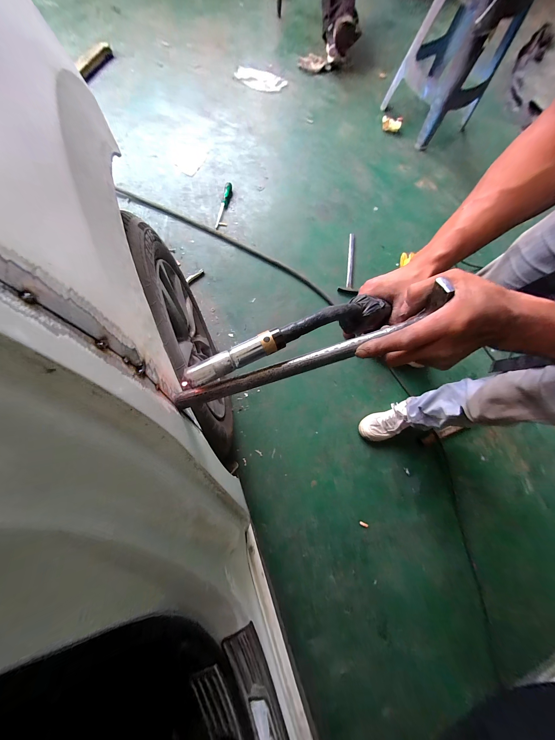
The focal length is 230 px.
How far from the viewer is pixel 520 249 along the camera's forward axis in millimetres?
487

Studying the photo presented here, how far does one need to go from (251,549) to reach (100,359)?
1.943 feet

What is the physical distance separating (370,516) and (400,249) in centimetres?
117.6

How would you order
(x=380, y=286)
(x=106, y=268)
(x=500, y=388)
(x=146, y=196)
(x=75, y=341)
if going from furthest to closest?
(x=146, y=196), (x=500, y=388), (x=380, y=286), (x=106, y=268), (x=75, y=341)

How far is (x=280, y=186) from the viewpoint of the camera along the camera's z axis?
114.9 cm

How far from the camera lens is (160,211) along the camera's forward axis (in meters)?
1.125

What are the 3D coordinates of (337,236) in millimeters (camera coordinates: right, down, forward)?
(288, -636, 1121)

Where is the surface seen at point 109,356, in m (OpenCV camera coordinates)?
(-0.125, -0.010, 0.175)

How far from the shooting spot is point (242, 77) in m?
1.350

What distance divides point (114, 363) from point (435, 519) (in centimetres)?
121.2

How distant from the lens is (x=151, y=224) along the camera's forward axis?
1.094m

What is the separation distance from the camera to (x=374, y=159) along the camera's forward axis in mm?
1233

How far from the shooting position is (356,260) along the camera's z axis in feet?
3.576

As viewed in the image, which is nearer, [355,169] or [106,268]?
[106,268]

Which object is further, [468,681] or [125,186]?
[125,186]

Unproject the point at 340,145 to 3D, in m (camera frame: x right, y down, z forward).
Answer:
(0.322, -1.150, 1.202)

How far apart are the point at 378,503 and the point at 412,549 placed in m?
0.195

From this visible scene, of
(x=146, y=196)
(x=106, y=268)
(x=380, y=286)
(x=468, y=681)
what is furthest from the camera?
(x=146, y=196)

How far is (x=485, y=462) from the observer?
1013mm

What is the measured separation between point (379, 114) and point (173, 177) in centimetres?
113.8

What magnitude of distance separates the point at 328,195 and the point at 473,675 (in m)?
1.957

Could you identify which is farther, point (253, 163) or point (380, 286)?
point (253, 163)

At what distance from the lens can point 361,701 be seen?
76.6 cm
